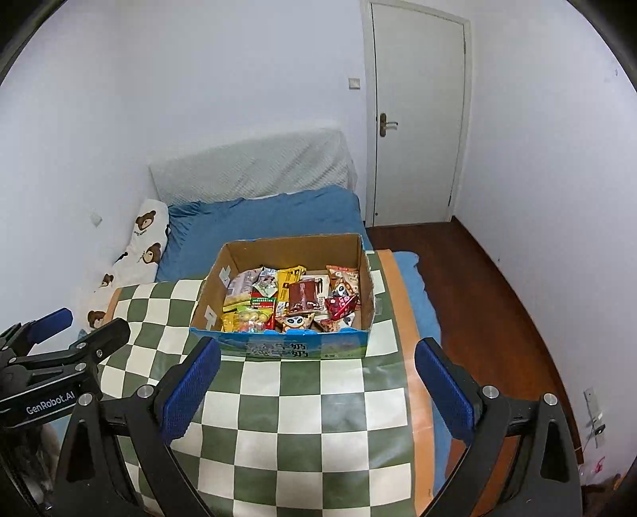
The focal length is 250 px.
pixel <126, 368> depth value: 0.42 metres
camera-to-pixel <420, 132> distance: 1.56 metres
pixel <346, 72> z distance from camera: 1.25 metres
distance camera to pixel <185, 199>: 1.68 metres
